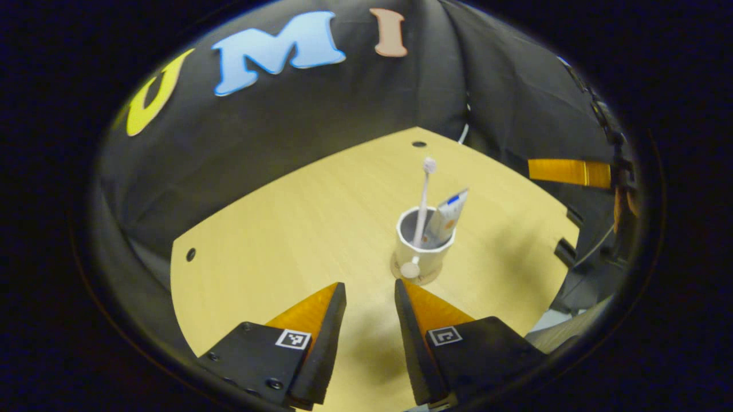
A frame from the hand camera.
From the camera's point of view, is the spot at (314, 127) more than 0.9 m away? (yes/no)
no
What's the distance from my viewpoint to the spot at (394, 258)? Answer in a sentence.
The camera is 0.313 m from the spot at (394, 258).
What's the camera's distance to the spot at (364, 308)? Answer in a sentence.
It's about 0.254 m away.
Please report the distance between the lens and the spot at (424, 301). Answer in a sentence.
It's roughly 0.106 m from the lens.
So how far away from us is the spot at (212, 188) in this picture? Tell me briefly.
0.420 m.
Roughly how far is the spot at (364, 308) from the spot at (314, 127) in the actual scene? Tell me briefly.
Looks like 0.542 m.
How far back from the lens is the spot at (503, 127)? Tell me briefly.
Close to 0.512 m.
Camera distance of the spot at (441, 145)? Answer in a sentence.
That's 0.583 m.
